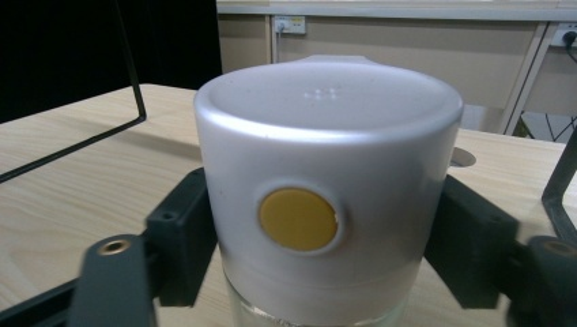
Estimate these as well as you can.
How much distance lies between the point at (351, 281) and the smooth lid near (327, 169), point to point?
Answer: 3 centimetres
Distance from the point at (366, 224) to the point at (463, 169)?
Options: 31 centimetres | 80 centimetres | 50 centimetres
Answer: 31 centimetres
Could you check if the smooth lid near (327, 169) is closer to the camera than 2.8 centimetres?
Options: Yes | No
Answer: No
how far apart the point at (208, 49) and the point at (497, 220)
Options: 347 centimetres | 82 centimetres | 214 centimetres | 132 centimetres
Answer: 132 centimetres
